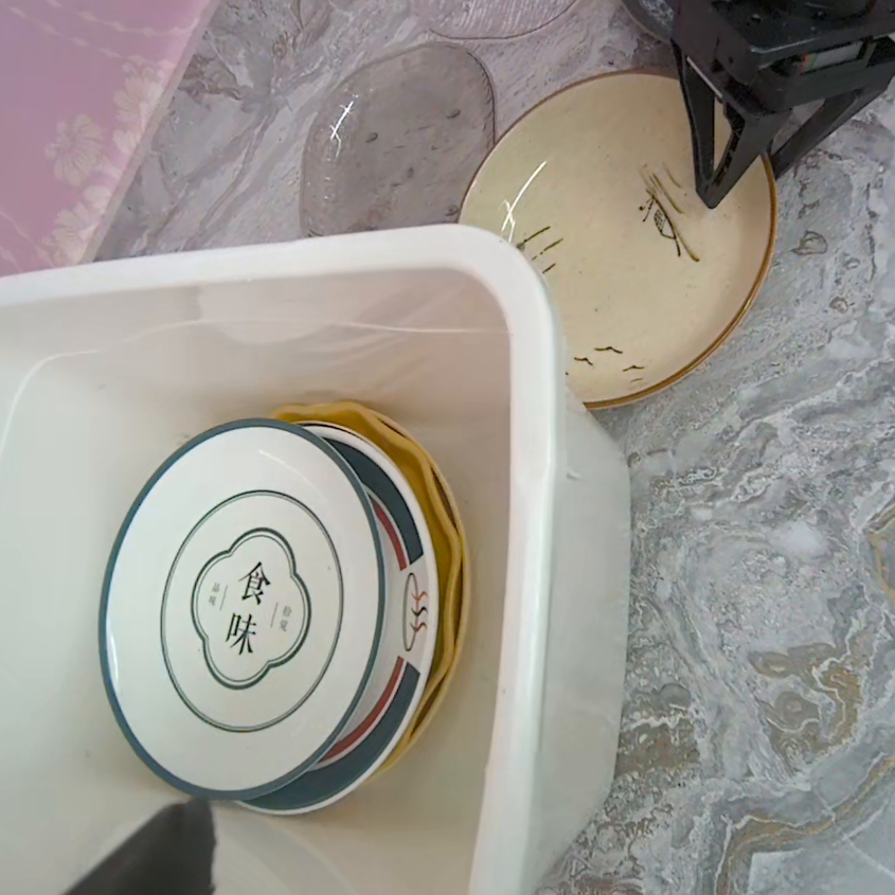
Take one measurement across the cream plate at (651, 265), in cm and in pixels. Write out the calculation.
Physical size ≈ 16.5 cm
Edges: (552, 96), (715, 346)
Size in the image = √((715 - 552)² + (346 - 96)²) = 298 px
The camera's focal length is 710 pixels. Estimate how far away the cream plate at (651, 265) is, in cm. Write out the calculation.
Depth = focal length × physical size / size in the image = 710 × 16.5 / 298 = 39.3 cm
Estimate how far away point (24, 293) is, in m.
0.298
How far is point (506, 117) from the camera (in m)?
0.454
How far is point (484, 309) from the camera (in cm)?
24.6
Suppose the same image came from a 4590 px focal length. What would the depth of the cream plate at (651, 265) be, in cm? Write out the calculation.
Depth = focal length × physical size / size in the image = 4590 × 16.5 / 298 = 254.1 cm
